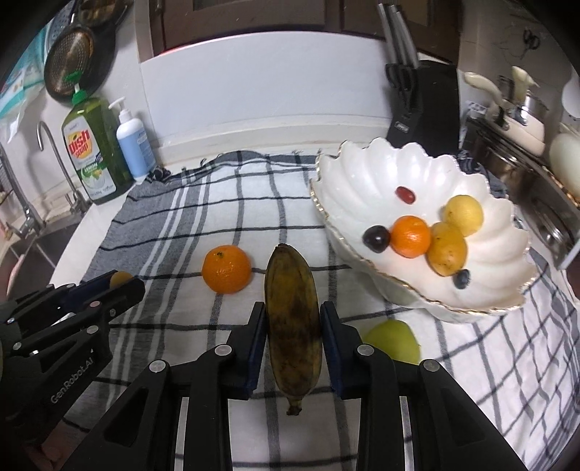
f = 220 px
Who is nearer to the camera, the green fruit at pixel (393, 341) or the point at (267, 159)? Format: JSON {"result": "green fruit at pixel (393, 341)"}
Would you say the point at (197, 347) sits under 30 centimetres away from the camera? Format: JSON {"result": true}
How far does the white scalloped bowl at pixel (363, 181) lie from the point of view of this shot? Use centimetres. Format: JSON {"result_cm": 29.2}
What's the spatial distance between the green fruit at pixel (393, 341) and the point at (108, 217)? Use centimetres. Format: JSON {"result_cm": 46.8}
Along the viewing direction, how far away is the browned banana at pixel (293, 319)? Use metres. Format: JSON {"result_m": 0.104}
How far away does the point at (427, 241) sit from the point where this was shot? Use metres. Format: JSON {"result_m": 0.200}
